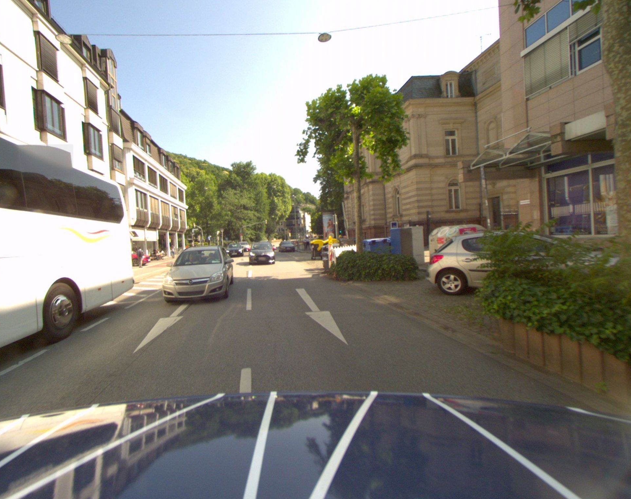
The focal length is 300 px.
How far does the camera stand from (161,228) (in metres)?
34.4

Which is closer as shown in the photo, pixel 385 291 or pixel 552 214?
pixel 385 291

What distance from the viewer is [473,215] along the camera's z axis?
1055 inches

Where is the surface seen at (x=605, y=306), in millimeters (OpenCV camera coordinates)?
(2509, 495, 3023)

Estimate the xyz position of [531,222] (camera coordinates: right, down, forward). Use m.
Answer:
(9.55, -1.22, 14.91)

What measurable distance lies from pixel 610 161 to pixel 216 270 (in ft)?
47.1

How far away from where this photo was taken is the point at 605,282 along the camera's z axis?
3.14 m

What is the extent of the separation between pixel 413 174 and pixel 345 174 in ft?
52.2

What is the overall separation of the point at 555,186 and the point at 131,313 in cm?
1695

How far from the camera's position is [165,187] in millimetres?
36602

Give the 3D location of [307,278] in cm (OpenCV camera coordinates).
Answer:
(-43, 121, 1252)

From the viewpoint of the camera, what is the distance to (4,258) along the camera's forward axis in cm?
359

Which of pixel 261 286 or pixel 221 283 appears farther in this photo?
pixel 261 286

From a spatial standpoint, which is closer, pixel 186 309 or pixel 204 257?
pixel 186 309

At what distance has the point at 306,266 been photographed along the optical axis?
18.4 metres

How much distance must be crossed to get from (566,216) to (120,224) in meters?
16.9

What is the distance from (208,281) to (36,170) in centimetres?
409

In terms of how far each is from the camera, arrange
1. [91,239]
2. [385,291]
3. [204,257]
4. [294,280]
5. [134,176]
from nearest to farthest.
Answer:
1. [91,239]
2. [204,257]
3. [385,291]
4. [294,280]
5. [134,176]

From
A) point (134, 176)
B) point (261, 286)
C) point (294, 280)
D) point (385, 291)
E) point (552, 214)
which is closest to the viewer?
point (385, 291)

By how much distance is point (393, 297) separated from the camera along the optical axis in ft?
27.7

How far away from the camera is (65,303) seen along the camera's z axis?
4882 millimetres

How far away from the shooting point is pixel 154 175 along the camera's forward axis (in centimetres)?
3213

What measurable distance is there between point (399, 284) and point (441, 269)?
8.87ft
